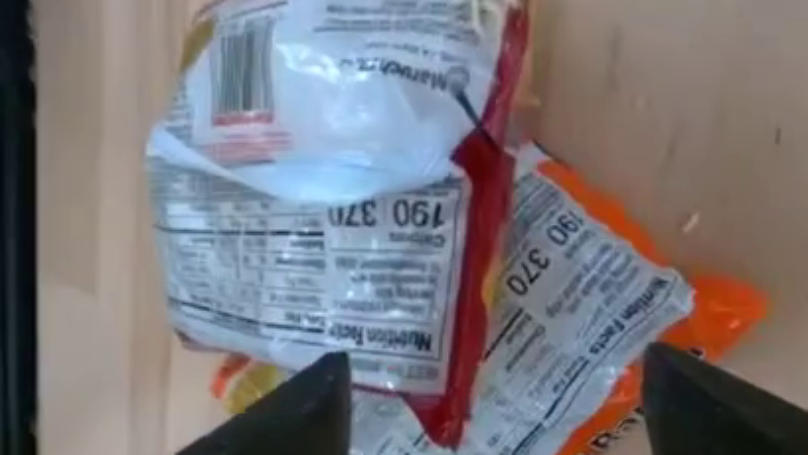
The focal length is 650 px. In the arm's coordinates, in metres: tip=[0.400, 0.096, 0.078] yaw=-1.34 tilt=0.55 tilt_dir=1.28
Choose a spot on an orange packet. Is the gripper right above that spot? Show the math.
Orange packet: pixel (577, 376)
Going straight down, the gripper lands at: (585, 337)
Offset right in the image: about -0.001 m
Offset up in the image: about -0.010 m
Image right, in the arm's axes = (cos(yaw), sin(yaw)) = (cos(-1.34), sin(-1.34)) = (0.229, -0.973)
Image up, in the arm's axes = (-sin(yaw), cos(yaw)) = (0.973, 0.229)
Move = offset right * image right + offset up * image up = -0.001 * (0.229, -0.973) + (-0.010) * (0.973, 0.229) = (-0.010, -0.001) m
Target = tip + move = (0.400, 0.096) + (-0.010, -0.001) = (0.390, 0.095) m
Distance to move = sqrt((-0.010)^2 + (-0.001)^2) = 0.010 m
Lined up (within 0.02 m)? 0.010 < 0.02, so yes
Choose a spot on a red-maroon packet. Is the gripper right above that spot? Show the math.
Red-maroon packet: pixel (332, 181)
Going straight down, the gripper lands at: (585, 337)
Offset right in the image: about -0.043 m
Offset up in the image: about 0.037 m
Image right, in the arm's axes = (cos(yaw), sin(yaw)) = (cos(-1.34), sin(-1.34)) = (0.229, -0.973)
Image up, in the arm's axes = (-sin(yaw), cos(yaw)) = (0.973, 0.229)
Move = offset right * image right + offset up * image up = -0.043 * (0.229, -0.973) + 0.037 * (0.973, 0.229) = (0.026, 0.050) m
Target = tip + move = (0.400, 0.096) + (0.026, 0.050) = (0.426, 0.146) m
Distance to move = sqrt(0.026^2 + 0.050^2) = 0.056 m
Lined up (within 0.02 m)? 0.056 >= 0.02, so no
